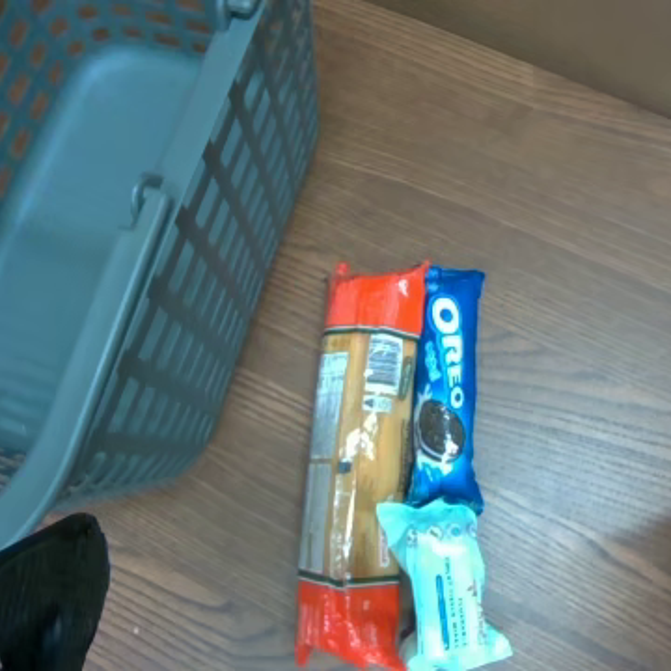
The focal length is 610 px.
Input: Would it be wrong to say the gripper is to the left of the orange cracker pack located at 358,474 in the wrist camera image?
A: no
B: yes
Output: B
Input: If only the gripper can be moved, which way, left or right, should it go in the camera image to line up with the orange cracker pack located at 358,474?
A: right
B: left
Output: B
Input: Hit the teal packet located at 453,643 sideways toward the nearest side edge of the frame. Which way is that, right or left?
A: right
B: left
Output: A
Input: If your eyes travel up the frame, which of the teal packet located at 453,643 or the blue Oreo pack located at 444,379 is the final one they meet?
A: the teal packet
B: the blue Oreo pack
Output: B
